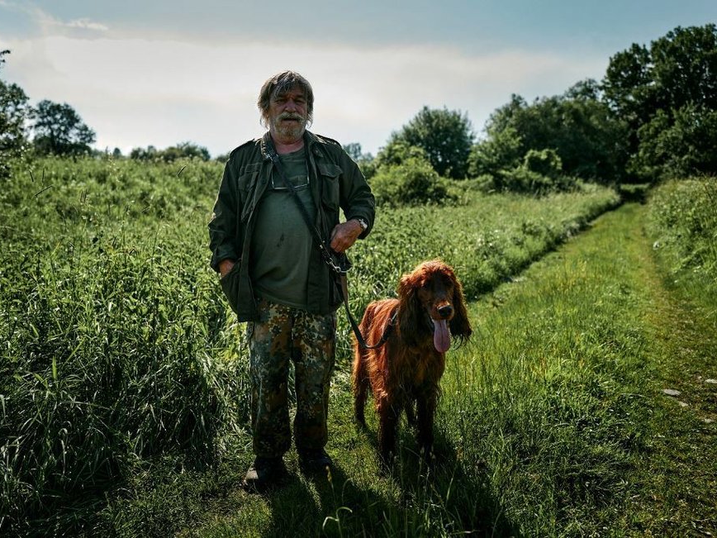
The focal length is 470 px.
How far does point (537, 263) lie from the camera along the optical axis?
10.1m

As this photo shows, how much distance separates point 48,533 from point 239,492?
1024 millimetres

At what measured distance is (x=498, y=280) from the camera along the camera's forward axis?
844cm

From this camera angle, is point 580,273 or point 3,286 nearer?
point 3,286

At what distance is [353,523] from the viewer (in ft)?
8.40

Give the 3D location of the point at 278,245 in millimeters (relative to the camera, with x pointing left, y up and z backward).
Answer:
(499, 145, -2980)

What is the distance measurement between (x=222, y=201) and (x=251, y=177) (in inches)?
10.4

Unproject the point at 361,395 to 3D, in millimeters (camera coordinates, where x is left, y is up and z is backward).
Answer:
(-24, -1025, -3846)

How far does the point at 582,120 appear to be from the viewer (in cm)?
3782

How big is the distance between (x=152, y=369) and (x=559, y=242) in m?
11.6

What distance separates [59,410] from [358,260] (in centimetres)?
441

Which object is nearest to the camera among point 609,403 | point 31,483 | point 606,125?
point 31,483

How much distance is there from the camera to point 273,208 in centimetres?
299

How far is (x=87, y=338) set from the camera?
336cm

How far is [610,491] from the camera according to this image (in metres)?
2.70

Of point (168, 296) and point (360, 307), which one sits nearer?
point (168, 296)

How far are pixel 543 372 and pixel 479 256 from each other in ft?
16.7

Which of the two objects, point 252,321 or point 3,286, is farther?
point 3,286

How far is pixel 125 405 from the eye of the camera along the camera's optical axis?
10.9ft

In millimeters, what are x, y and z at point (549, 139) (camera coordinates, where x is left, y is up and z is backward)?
(-15222, 10323, -37438)

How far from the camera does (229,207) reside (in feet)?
10.2

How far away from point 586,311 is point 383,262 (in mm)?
2728

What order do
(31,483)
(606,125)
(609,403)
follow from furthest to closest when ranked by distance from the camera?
1. (606,125)
2. (609,403)
3. (31,483)
